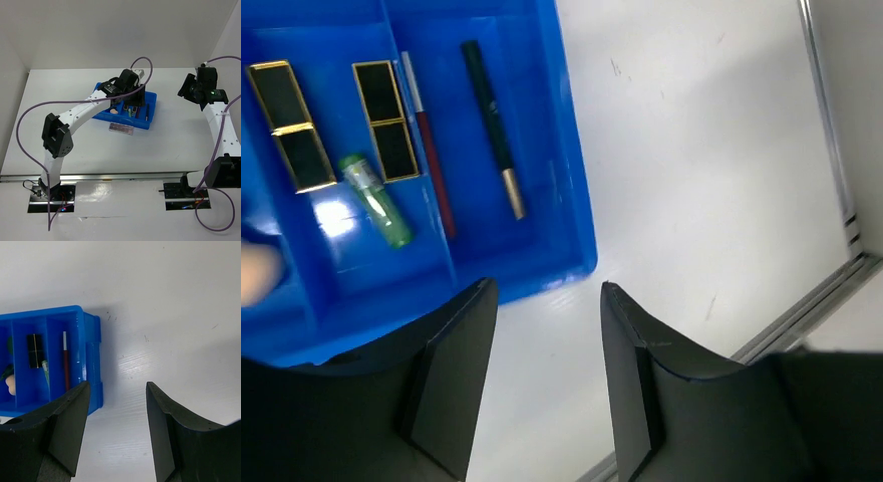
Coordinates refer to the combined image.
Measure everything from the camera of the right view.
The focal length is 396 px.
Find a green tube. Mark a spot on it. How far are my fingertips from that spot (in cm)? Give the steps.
Where the fingertips would meet: pixel (545, 289), depth ~ 14.9 cm
Green tube: pixel (376, 201), depth ~ 26.1 cm
Forward = object depth - fingertip depth = 26.1 - 14.9 = 11.2 cm
Right of the fingertips ~ -11.7 cm
Down from the fingertips ~ -4.5 cm
Total distance = sqrt(forward**2 + right**2 + down**2) = sqrt(11.2**2 + (-11.7)**2 + (-4.5)**2) = 16.8 cm
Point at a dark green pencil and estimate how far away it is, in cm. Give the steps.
Position in the image: (492, 131)
Edges: (468, 41), (521, 218)
Size in pixels = sqrt((521 - 468)**2 + (218 - 41)**2) = 185 px
Physical size ~ 13.3 cm
Distance from the camera = focal length * physical size / size in pixels = 396 * 13.3 / 185 = 28.5 cm
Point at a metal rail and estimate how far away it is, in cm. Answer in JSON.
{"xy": [833, 152], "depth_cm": 46.9}
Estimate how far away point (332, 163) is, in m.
0.261
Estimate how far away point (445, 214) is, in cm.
28.9
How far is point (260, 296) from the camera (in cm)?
23.1
